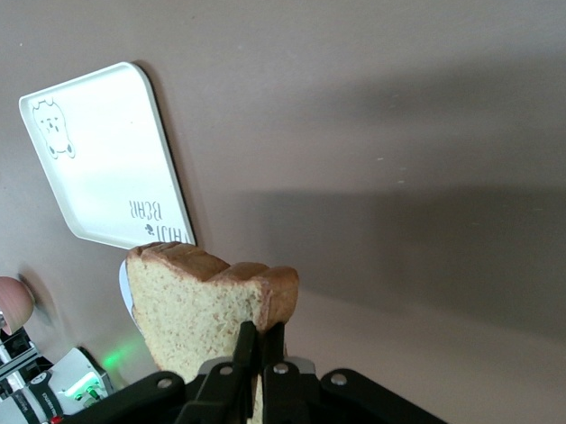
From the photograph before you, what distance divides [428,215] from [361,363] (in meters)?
0.197

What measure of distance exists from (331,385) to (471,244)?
207 mm

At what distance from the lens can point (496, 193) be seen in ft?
0.794

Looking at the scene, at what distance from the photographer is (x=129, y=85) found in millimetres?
421

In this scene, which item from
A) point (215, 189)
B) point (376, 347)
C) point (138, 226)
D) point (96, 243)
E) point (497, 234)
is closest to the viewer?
point (497, 234)

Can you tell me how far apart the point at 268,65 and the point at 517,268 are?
259 millimetres

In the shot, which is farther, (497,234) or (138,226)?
(138,226)

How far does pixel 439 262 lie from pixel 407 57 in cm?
16.2

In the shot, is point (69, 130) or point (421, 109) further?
point (69, 130)

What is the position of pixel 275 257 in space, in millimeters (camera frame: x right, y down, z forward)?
(-9, 52, 397)

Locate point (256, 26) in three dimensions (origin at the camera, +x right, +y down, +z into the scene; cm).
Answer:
(-2.3, -16.0, 30.0)

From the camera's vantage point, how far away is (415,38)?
23.5 centimetres

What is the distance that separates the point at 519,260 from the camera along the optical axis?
25.0cm

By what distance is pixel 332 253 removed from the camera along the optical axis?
1.139 ft

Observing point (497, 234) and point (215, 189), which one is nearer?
point (497, 234)

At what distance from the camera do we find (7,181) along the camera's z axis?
83.7 cm

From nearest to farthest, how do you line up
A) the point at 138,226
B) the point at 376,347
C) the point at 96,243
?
the point at 376,347 < the point at 138,226 < the point at 96,243

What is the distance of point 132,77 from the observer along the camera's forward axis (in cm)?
41.3

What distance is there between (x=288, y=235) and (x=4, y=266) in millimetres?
1323

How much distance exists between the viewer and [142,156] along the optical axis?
46.6 cm

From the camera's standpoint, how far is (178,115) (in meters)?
0.399

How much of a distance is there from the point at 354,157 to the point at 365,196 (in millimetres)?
35

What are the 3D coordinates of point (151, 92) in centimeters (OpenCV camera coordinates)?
(-15.2, -13.9, 40.4)
